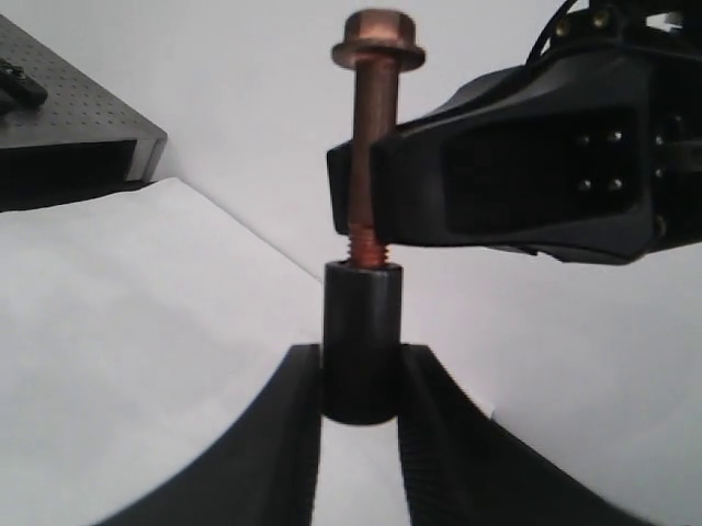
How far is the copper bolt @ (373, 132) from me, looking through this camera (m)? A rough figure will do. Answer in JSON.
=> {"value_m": 0.12}
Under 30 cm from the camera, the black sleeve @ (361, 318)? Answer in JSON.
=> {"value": true}
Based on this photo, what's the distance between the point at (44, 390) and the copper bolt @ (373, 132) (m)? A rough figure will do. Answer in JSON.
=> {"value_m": 0.44}
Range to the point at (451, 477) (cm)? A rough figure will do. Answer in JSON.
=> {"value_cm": 7}
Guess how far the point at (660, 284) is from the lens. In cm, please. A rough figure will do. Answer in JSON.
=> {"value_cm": 62}
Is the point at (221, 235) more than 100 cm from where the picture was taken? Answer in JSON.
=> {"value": false}
